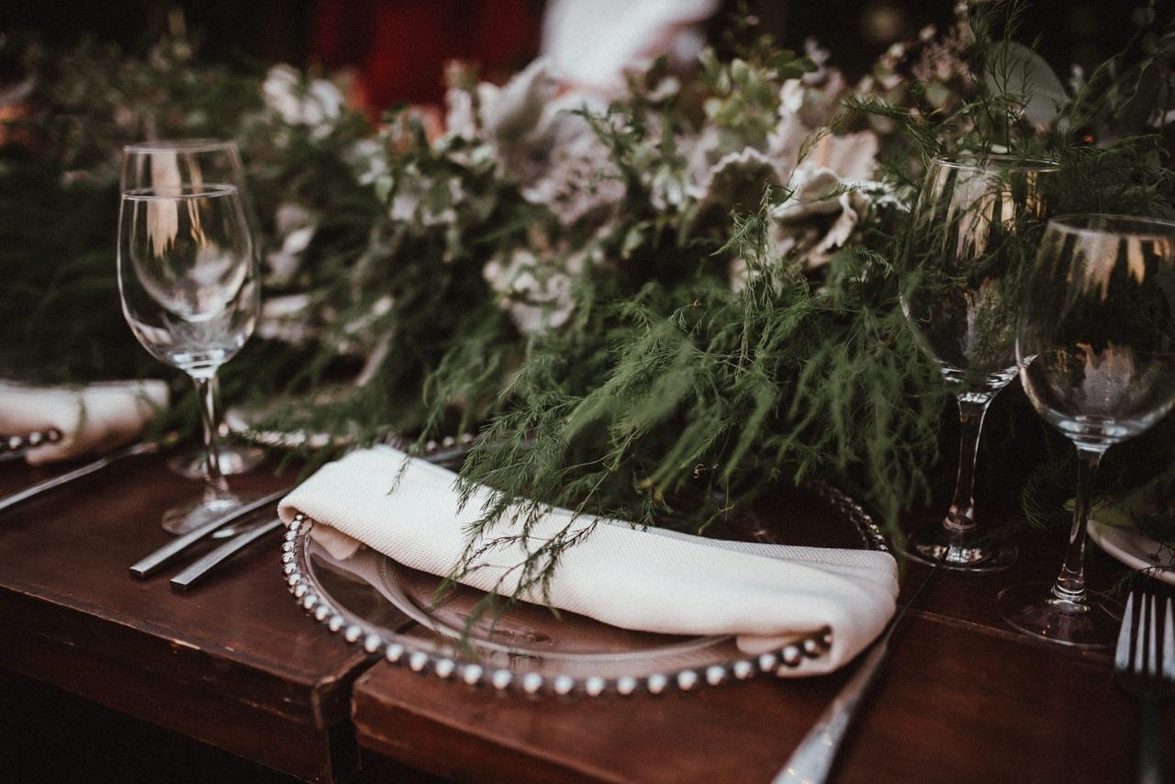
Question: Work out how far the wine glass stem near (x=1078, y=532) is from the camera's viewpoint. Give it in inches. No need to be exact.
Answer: 24 in

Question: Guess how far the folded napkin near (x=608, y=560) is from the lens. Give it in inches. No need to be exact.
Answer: 24 in

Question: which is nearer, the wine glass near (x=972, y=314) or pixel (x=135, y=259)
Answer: The wine glass near (x=972, y=314)

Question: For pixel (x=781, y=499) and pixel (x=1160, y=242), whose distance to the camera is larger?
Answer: Pixel (x=781, y=499)

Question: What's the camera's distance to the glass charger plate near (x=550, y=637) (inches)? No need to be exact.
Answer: 23 in

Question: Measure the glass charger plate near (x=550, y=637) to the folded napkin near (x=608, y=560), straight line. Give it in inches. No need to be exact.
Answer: 2 in

